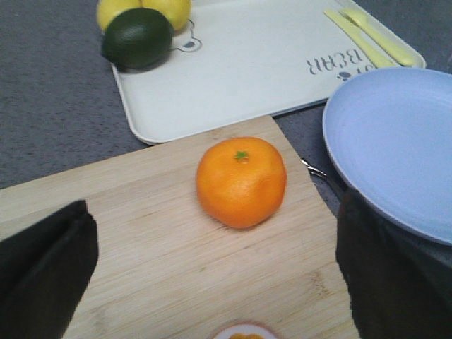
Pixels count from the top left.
the orange near [241, 173] physical width (metres):
0.070
farther from viewpoint the plate near [388, 116] vs the tray near [248, 59]:
tray
the plate near [388, 116] → the tray near [248, 59] length (metres):
0.185
